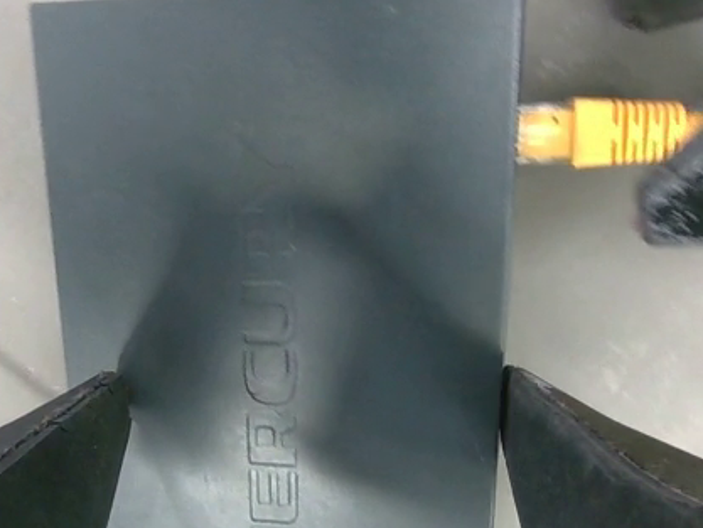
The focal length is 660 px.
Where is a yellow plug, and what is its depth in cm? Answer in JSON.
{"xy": [589, 132], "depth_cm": 13.1}
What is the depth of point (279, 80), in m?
0.129
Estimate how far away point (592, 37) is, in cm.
14.1
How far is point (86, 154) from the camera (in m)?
0.138
